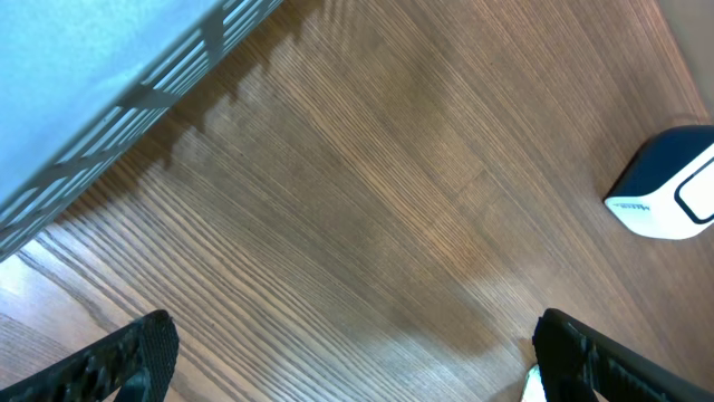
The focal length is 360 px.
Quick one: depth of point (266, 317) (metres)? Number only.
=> 0.335
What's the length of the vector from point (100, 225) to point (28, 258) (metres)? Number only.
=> 0.056
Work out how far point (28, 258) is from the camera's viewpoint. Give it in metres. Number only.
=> 0.275
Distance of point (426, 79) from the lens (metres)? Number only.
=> 0.343
